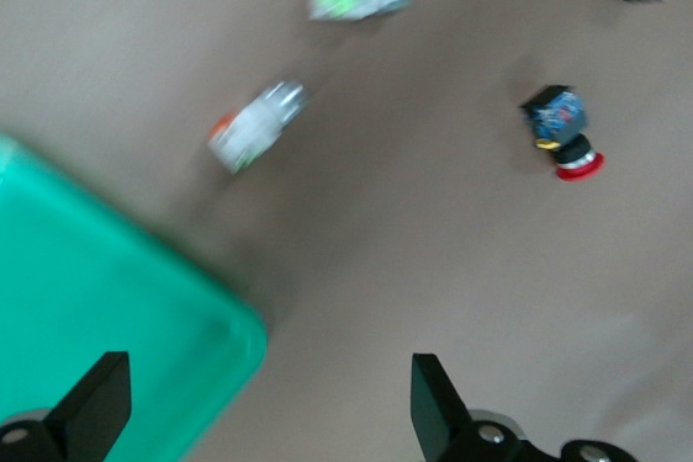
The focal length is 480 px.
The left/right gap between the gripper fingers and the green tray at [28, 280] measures 18.0cm to the left.
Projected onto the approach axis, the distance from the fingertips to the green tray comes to 16.5cm.
